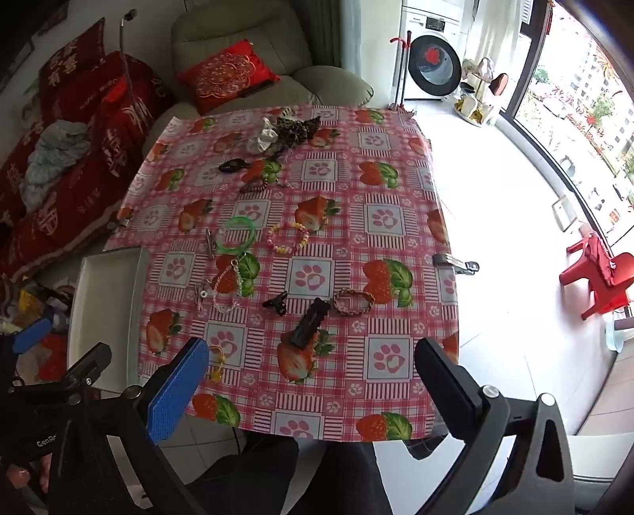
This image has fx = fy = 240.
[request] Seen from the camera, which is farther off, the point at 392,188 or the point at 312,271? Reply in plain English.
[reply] The farther one is the point at 392,188.
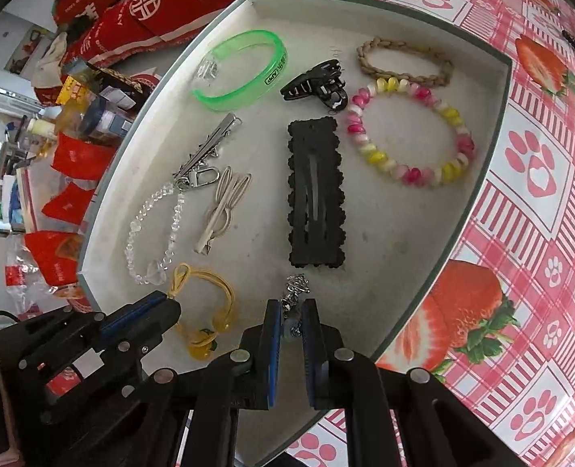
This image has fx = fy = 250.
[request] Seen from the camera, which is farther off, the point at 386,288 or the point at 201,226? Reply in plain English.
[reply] The farther one is the point at 201,226.
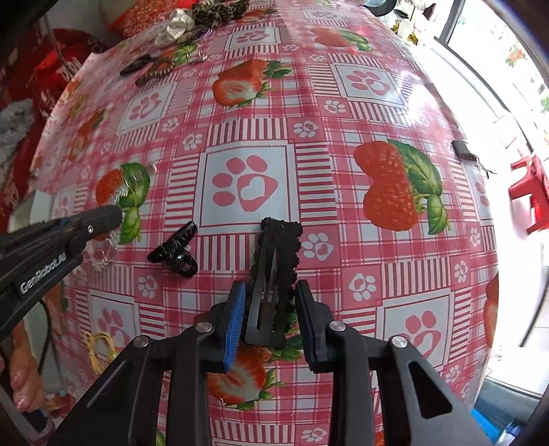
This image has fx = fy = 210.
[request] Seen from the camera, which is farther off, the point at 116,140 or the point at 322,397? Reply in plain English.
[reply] The farther one is the point at 116,140.
